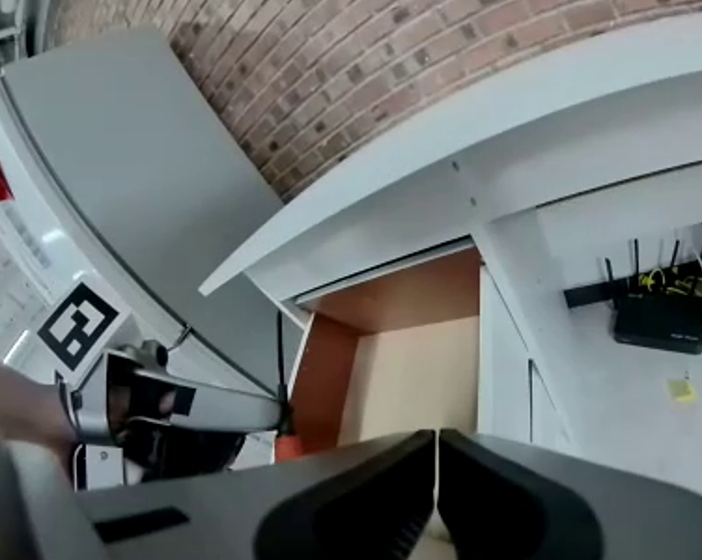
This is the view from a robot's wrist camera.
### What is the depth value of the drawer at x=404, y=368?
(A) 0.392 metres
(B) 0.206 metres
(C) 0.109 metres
(A) 0.392 metres

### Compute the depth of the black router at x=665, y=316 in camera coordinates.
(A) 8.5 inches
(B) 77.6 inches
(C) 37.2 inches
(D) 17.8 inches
(D) 17.8 inches

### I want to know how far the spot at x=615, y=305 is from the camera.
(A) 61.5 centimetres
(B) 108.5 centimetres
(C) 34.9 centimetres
(A) 61.5 centimetres

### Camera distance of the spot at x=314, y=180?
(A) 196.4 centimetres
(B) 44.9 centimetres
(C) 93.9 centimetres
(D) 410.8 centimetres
(C) 93.9 centimetres

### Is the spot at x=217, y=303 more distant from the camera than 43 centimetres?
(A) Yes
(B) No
(A) Yes

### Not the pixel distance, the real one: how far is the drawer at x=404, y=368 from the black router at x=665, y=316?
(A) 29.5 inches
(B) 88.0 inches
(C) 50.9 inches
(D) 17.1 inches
(A) 29.5 inches

